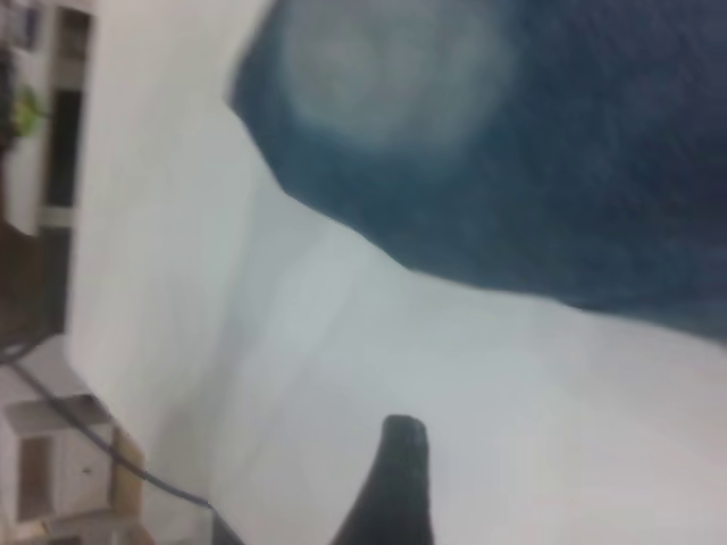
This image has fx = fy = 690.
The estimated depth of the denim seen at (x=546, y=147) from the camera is 26.5 cm.
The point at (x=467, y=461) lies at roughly 33.4 cm from the camera.
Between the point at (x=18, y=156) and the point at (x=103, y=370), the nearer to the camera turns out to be the point at (x=103, y=370).
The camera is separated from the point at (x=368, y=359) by 39.5 cm.
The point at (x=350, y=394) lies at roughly 40.9 cm from the camera.
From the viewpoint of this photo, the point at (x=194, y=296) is 58.3 cm away.
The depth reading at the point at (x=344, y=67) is 35.9 cm.
